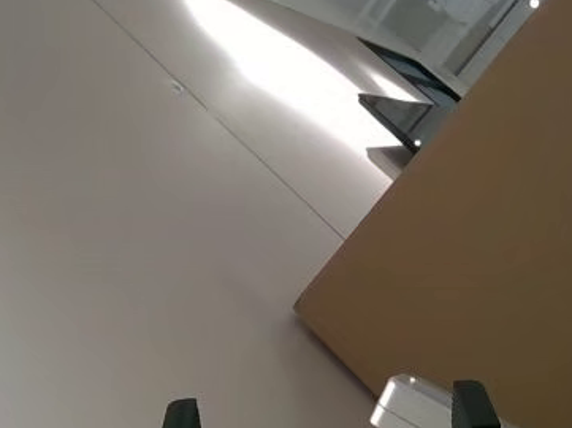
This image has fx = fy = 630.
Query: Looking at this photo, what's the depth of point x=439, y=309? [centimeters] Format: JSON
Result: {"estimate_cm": 87.4}
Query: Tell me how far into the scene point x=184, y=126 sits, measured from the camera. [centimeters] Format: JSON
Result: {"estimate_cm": 129.2}
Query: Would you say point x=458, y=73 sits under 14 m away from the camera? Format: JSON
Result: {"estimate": true}
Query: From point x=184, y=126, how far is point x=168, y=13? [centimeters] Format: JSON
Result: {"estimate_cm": 66.1}
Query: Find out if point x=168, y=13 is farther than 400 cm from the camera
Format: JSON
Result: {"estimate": false}
